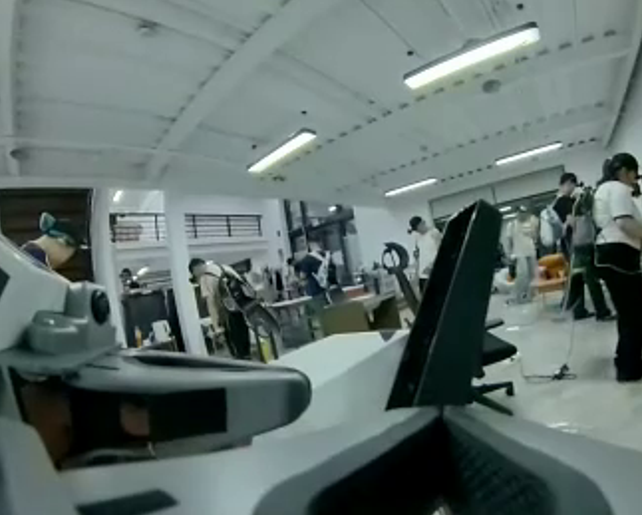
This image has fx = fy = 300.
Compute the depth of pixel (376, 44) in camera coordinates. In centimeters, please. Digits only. 224.5
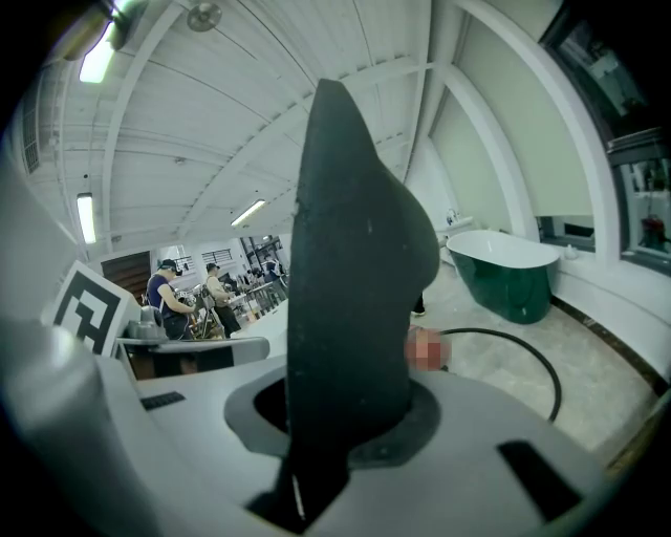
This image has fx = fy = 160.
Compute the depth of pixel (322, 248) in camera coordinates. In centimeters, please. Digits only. 6.3
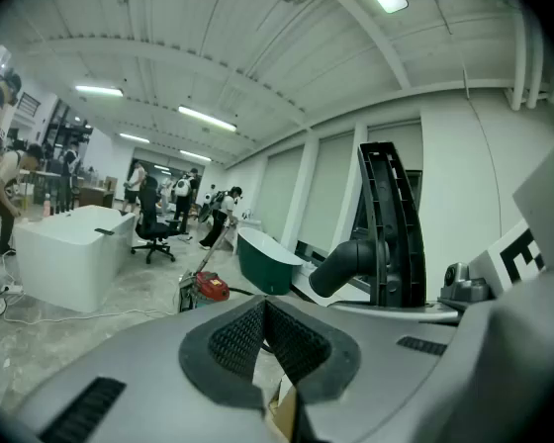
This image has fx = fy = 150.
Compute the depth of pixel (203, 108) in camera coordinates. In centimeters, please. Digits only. 246.5
